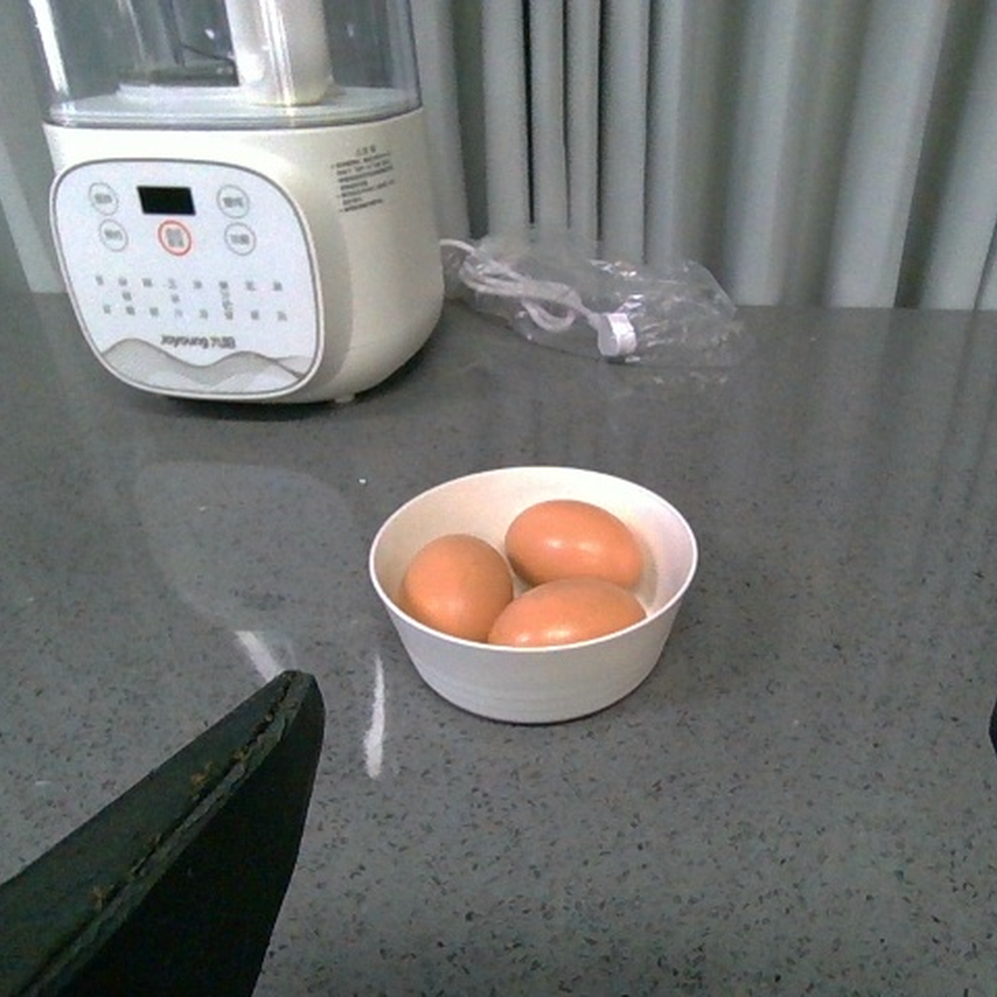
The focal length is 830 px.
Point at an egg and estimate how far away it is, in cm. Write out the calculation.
Location: (455, 590)
Endpoints: (410, 561), (503, 607)
Apparent size = √((503 - 410)² + (607 - 561)²) = 104 px
True size ≈ 4.0 cm
Distance from the camera = focal length · true size / apparent size = 830 · 4.0 / 104 = 31.9 cm
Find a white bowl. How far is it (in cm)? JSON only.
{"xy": [576, 680], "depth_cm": 27.0}
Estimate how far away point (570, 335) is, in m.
0.615
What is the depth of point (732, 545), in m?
0.390
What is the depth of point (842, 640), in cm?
33.0
